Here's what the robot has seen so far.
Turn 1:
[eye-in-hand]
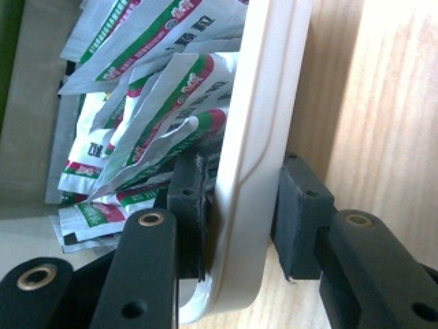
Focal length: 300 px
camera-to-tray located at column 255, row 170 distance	9cm
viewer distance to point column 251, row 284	9cm
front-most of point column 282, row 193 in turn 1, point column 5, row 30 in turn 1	point column 282, row 193 in turn 1
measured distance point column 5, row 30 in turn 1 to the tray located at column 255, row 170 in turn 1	14cm
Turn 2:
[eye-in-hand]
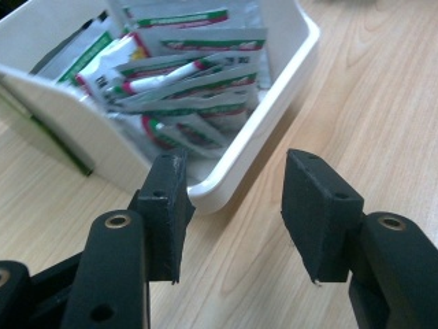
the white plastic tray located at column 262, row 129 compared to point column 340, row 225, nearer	point column 340, row 225
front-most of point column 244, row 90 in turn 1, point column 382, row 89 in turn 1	point column 244, row 90 in turn 1
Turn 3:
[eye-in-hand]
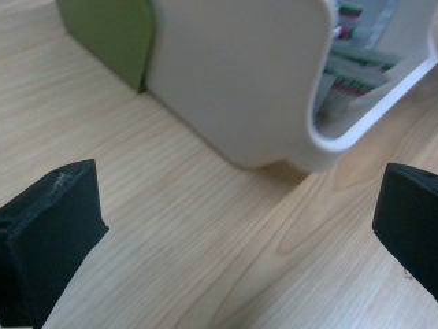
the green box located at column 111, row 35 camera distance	20cm
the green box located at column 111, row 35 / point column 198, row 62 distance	9cm
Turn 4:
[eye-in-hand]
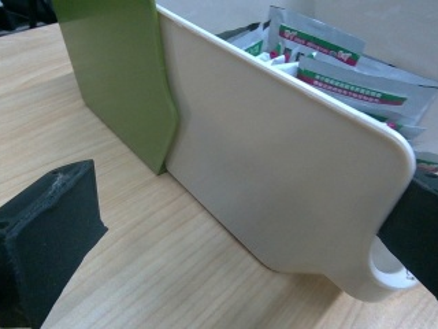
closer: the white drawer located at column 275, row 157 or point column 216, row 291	the white drawer located at column 275, row 157
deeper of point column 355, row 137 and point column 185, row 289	point column 185, row 289
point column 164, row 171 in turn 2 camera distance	9cm
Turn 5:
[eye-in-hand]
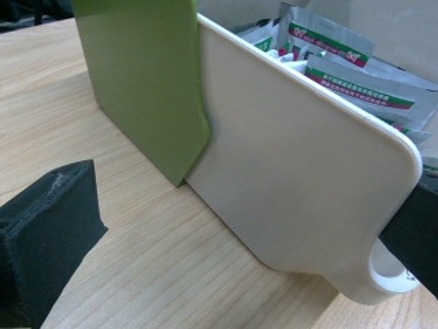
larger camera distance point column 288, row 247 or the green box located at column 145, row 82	the green box located at column 145, row 82
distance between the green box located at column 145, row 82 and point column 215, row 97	6cm
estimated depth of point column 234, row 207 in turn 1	8cm
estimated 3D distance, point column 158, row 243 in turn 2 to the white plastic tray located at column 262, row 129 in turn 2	9cm
